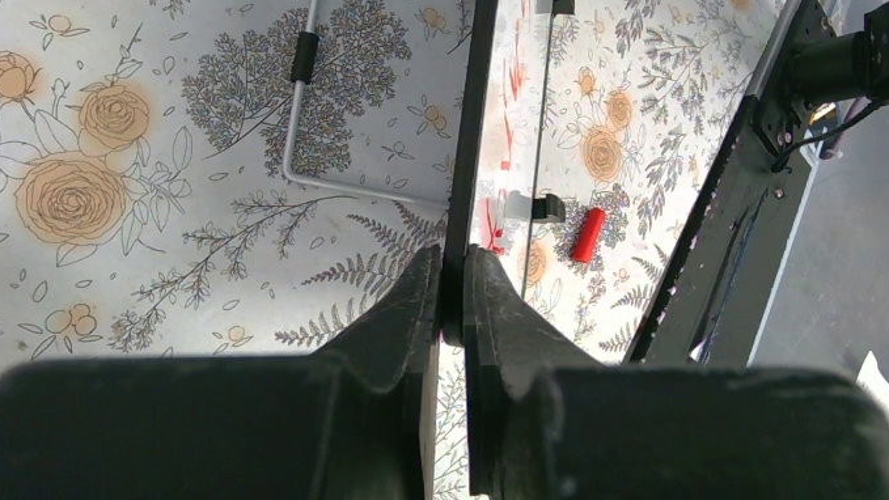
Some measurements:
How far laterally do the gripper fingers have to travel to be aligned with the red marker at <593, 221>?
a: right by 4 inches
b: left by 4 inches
a
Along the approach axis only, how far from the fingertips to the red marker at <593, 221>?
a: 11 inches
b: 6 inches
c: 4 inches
b
